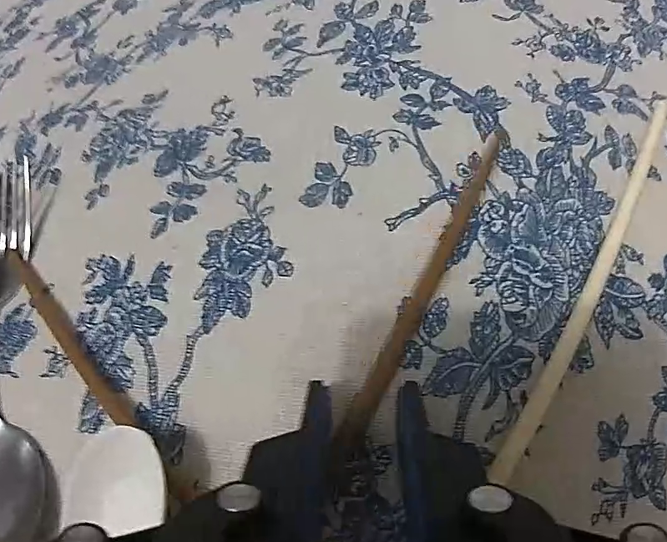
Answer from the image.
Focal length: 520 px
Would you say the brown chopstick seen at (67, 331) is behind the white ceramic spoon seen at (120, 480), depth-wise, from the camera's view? Yep
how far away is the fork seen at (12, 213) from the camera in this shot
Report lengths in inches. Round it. 7 inches
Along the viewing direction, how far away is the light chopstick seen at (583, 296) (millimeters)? 133 millimeters
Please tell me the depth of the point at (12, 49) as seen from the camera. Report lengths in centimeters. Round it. 26 centimeters
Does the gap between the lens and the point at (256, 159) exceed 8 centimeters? Yep
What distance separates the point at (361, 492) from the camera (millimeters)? 120 millimeters
